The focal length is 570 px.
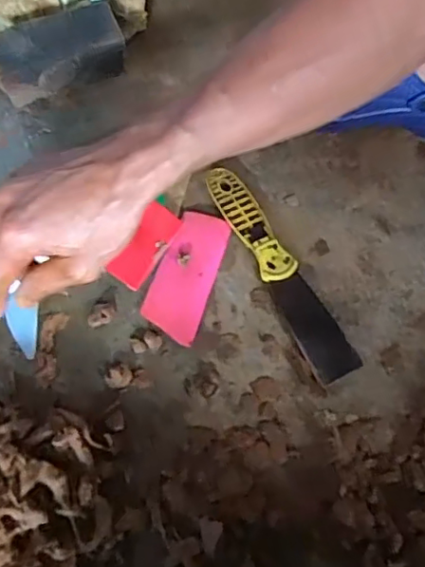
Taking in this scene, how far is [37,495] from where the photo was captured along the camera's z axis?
1.232 feet

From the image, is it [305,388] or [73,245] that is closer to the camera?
[73,245]

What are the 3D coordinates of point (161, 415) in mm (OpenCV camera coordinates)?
(-38, 89, 425)

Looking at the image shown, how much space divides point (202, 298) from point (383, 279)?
147mm

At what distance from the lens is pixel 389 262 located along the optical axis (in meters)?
0.478

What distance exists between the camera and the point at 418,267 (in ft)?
1.565

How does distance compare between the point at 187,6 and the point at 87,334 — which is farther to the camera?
the point at 187,6

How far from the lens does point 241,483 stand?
404 millimetres

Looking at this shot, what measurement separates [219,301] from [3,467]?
19.2cm

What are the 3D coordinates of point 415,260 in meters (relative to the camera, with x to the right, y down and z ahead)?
(0.164, -0.024, 0.479)

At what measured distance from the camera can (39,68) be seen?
483mm

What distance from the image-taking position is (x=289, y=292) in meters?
0.461

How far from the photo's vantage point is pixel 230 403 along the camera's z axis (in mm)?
431

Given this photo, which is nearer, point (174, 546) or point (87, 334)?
point (174, 546)

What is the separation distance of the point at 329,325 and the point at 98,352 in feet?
0.582

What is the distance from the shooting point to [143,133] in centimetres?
35.0

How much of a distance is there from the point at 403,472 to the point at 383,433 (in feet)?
0.086

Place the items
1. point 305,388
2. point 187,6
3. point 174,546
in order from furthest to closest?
point 187,6, point 305,388, point 174,546

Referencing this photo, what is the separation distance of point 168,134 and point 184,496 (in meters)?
0.236

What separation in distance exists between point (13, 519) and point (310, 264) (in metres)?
0.278

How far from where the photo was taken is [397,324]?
1.502 ft

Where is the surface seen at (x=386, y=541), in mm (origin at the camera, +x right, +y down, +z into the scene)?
(106, 154, 391)

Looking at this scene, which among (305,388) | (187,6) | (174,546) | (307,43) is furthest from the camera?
(187,6)
